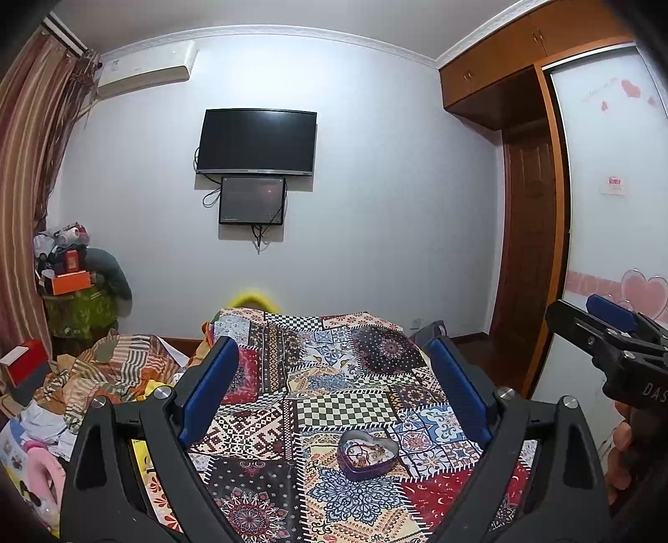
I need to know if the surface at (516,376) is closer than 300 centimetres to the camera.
Yes.
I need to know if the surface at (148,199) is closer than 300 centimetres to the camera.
Yes.
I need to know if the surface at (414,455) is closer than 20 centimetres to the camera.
No.
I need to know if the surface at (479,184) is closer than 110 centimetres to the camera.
No.
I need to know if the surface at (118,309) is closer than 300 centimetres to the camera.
Yes.
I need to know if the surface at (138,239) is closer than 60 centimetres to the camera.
No.
